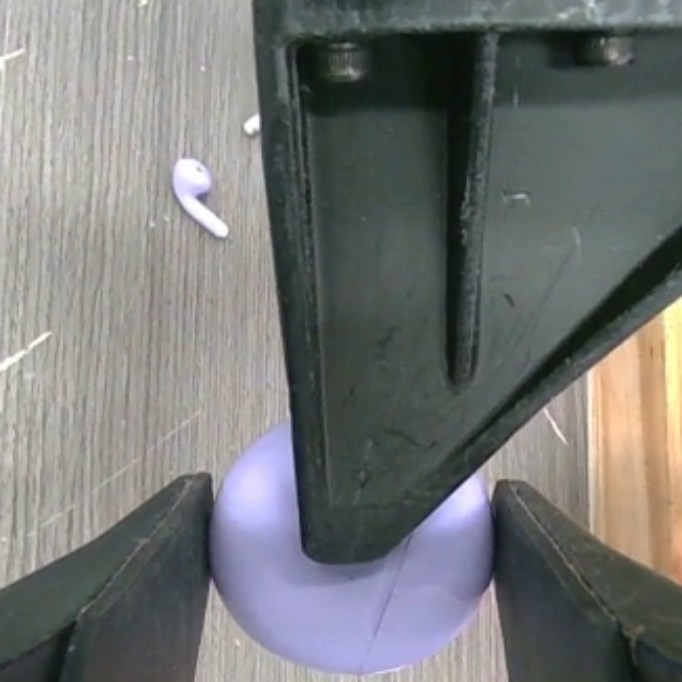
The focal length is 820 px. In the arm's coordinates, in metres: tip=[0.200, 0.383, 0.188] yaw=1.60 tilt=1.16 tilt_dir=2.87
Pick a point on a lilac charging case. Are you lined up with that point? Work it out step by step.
Lilac charging case: pixel (381, 616)
Going straight down, the gripper lands at: (84, 526)
Gap right in the image ≈ -0.003 m
Gap up in the image ≈ -0.021 m
Image right, in the arm's axes = (cos(yaw), sin(yaw)) = (cos(1.60), sin(1.60)) = (-0.029, 1.000)
Image up, in the arm's axes = (-sin(yaw), cos(yaw)) = (-1.000, -0.029)
Move = gap right × image right + gap up × image up = -0.003 × (-0.029, 1.000) + (-0.021) × (-1.000, -0.029) = (0.021, -0.002) m
New position = tip + move = (0.200, 0.383) + (0.021, -0.002) = (0.221, 0.381) m
Length of the move = √(0.021² + (-0.002)²) = 0.021 m
Lined up (within 0.02 m)? 0.021 ≥ 0.02, so no
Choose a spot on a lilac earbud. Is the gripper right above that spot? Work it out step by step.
Lilac earbud: pixel (191, 178)
Going straight down, the gripper lands at: (84, 526)
Gap right in the image ≈ 0.028 m
Gap up in the image ≈ 0.131 m
Image right, in the arm's axes = (cos(yaw), sin(yaw)) = (cos(1.60), sin(1.60)) = (-0.029, 1.000)
Image up, in the arm's axes = (-sin(yaw), cos(yaw)) = (-1.000, -0.029)
Move = gap right × image right + gap up × image up = 0.028 × (-0.029, 1.000) + 0.131 × (-1.000, -0.029) = (-0.132, 0.024) m
New position = tip + move = (0.200, 0.383) + (-0.132, 0.024) = (0.068, 0.407) m
Length of the move = √((-0.132)² + 0.024²) = 0.134 m
Lined up (within 0.02 m)? 0.134 ≥ 0.02, so no
